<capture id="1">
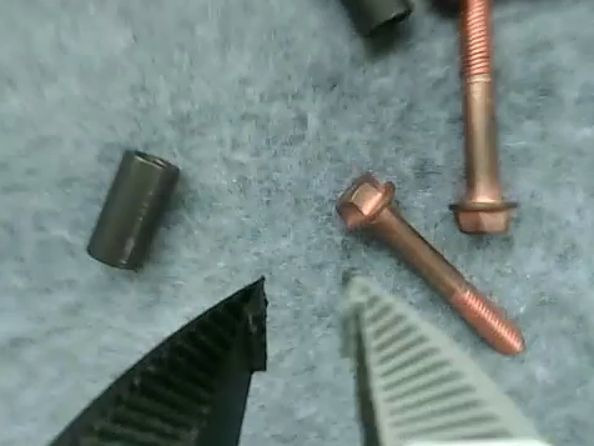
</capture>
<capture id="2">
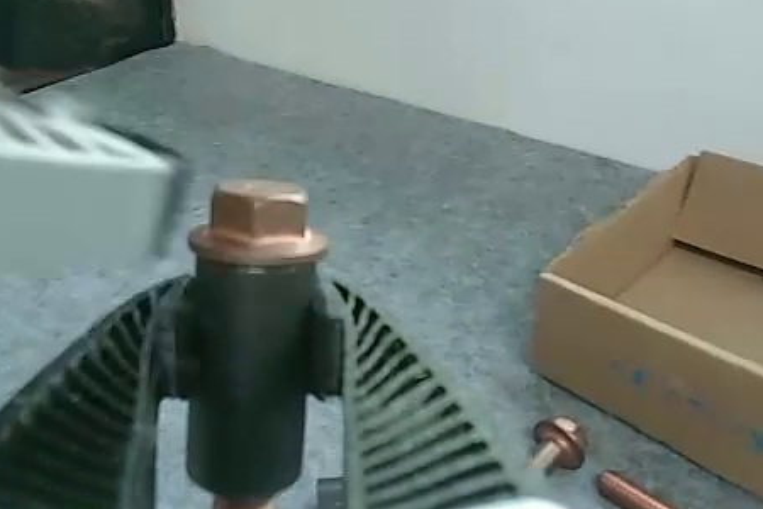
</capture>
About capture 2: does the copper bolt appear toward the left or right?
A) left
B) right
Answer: B
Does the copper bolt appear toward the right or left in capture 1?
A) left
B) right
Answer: B
